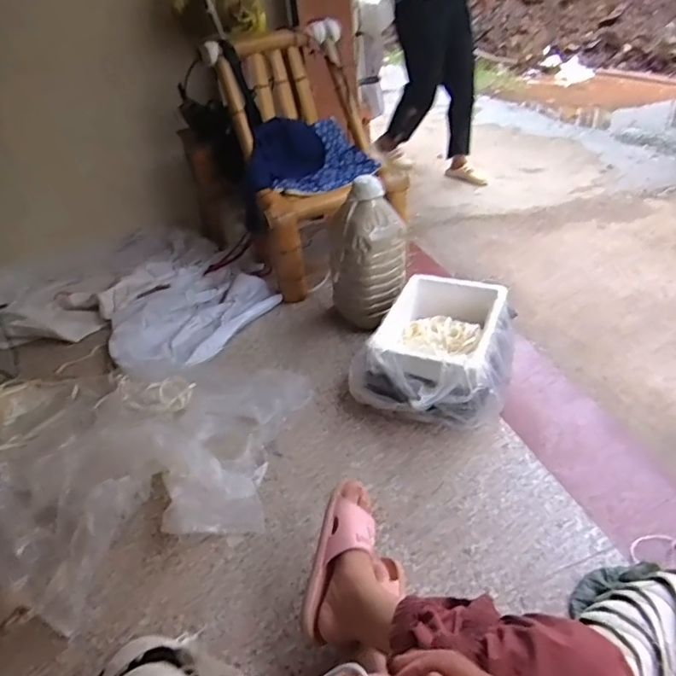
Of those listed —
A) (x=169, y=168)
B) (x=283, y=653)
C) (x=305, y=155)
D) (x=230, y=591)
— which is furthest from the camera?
(x=169, y=168)

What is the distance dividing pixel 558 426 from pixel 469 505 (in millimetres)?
347

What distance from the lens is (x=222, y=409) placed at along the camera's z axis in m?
1.25

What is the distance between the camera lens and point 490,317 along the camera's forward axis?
1.28 meters

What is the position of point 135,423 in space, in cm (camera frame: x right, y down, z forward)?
(-45.0, 19.0, 116.0)

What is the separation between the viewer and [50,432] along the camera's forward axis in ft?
3.98

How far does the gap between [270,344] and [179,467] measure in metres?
0.48

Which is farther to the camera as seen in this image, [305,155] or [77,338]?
[305,155]

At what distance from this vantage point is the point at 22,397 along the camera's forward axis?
52.24 inches

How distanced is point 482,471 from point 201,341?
2.842ft

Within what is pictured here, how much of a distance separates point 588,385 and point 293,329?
31.60 inches

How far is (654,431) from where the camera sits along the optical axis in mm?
1196

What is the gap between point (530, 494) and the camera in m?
1.02

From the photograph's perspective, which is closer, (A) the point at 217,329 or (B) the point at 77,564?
(B) the point at 77,564

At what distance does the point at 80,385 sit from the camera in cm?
135.0

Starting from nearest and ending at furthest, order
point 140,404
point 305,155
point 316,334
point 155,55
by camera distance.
1. point 140,404
2. point 316,334
3. point 305,155
4. point 155,55

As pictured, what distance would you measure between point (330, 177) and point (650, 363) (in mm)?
1102

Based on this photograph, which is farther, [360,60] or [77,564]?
[360,60]

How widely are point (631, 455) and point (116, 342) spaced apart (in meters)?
1.35

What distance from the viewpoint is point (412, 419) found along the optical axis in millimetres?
1159

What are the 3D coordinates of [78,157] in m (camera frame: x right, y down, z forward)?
(-1.099, -0.766, 2.218)

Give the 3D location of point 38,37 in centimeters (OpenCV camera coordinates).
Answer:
(-113.9, -114.2, 199.1)

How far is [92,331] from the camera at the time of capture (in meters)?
1.57
